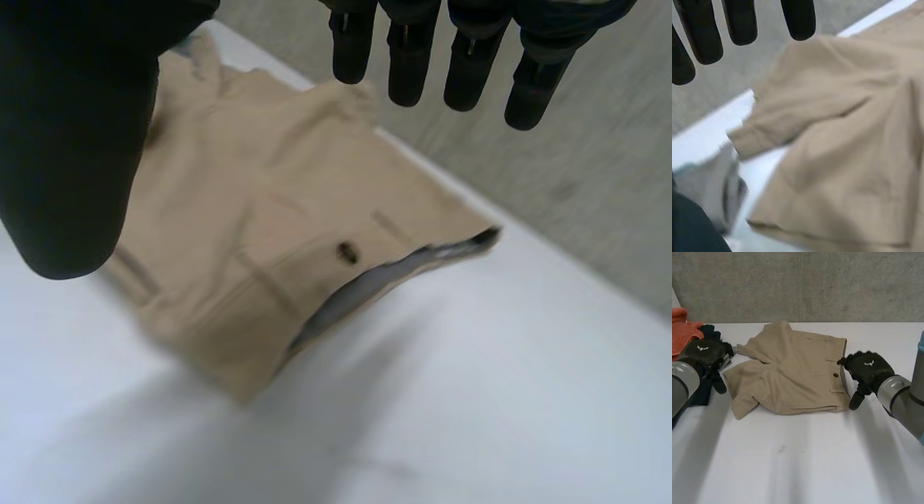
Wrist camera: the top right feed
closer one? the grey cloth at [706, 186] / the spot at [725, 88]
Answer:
grey cloth at [706, 186]
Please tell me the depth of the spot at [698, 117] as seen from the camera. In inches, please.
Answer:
26.3
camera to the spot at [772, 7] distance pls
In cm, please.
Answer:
65.2
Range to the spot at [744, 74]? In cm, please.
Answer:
67.4
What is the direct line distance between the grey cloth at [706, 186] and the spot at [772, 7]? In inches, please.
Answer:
16.6
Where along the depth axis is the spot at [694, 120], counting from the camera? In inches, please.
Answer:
26.2
